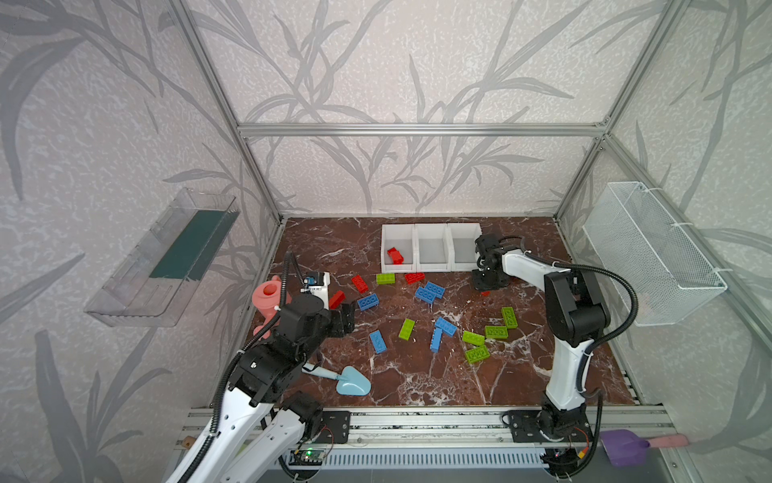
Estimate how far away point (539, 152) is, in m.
1.056
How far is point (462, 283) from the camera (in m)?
1.029
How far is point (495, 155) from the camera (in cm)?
106.7
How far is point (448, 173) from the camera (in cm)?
112.5
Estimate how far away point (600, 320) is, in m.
0.545
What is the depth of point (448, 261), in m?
1.023
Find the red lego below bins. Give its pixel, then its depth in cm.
(412, 278), 102.1 cm
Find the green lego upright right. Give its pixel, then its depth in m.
(511, 322), 0.916 m
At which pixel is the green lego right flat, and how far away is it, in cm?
(491, 331), 89.6 cm
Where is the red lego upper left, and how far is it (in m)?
(362, 286), 0.998 m
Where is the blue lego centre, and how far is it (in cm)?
(448, 327), 91.3 cm
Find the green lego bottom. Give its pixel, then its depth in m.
(473, 356), 0.853 m
